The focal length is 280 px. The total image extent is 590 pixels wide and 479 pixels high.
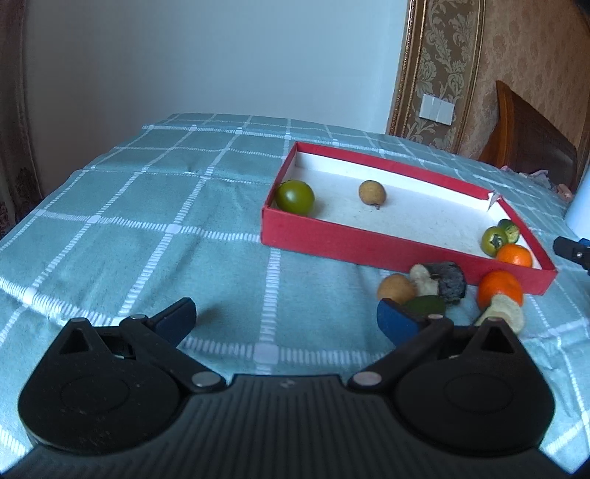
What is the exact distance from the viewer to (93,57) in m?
0.538

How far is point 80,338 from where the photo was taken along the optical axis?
7.2 cm

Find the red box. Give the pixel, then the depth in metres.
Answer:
(387, 249), 0.195 metres

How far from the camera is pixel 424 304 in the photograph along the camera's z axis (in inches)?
5.51

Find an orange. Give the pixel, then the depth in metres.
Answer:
[500,289], 0.162 metres

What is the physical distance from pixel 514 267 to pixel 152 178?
1.281ft

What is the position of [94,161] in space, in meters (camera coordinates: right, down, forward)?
(-0.288, -0.107, 0.327)

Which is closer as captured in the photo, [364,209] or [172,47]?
[364,209]

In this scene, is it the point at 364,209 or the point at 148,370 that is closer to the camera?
the point at 148,370

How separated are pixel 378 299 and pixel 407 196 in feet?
0.665

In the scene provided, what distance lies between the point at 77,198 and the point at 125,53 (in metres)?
0.629

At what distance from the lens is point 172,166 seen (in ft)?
1.075

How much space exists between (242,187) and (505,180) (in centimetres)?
67.6

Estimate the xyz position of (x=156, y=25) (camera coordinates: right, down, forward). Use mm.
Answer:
(-375, -596, 552)

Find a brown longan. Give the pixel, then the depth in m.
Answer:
[395,288], 0.167 m

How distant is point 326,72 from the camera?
756 millimetres

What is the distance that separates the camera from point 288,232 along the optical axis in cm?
20.5

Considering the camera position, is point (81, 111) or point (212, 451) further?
point (81, 111)

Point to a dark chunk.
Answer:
(452,282)

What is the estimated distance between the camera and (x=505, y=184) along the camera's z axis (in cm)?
51.8

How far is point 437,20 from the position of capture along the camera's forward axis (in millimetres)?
621
